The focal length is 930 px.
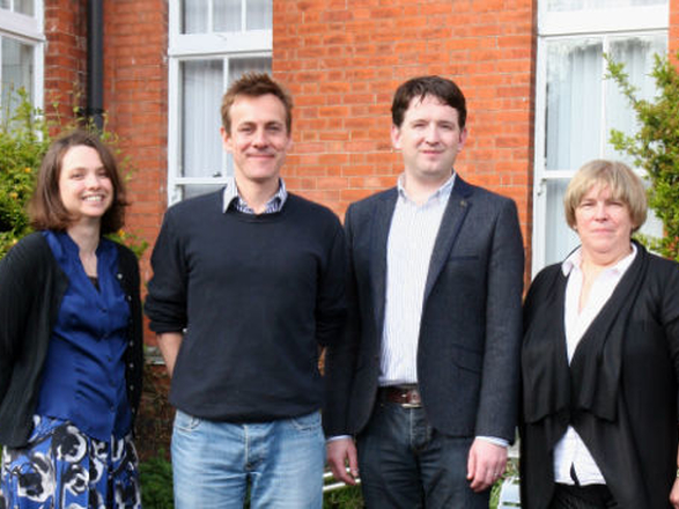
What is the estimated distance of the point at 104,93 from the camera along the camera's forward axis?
7.55 m

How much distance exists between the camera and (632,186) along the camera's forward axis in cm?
325

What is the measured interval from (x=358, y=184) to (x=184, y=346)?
11.5ft

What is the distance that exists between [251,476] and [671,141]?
334cm

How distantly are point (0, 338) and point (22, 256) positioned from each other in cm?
29

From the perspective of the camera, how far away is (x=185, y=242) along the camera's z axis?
3275 mm

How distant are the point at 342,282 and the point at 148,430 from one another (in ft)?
8.82

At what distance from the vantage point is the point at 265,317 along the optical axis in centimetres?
315

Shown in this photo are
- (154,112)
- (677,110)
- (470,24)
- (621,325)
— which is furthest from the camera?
(154,112)

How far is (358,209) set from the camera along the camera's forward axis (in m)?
3.60

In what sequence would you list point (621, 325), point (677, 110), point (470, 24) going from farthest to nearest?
point (470, 24), point (677, 110), point (621, 325)

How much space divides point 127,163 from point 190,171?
1.71 feet

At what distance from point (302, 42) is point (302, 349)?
3.99 metres

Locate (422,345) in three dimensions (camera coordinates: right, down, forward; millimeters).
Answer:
(294, 320, 3292)

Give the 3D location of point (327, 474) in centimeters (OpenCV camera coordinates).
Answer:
(-7, 130, 550)

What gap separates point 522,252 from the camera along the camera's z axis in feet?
11.0

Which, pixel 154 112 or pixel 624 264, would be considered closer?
pixel 624 264

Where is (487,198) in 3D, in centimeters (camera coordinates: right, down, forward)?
(54, -20, 340)

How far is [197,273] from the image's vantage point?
10.6 feet

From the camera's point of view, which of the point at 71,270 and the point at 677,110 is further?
the point at 677,110

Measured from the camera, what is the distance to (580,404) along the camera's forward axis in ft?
10.3

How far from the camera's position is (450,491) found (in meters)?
3.24

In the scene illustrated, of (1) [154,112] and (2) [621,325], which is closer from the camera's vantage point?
(2) [621,325]
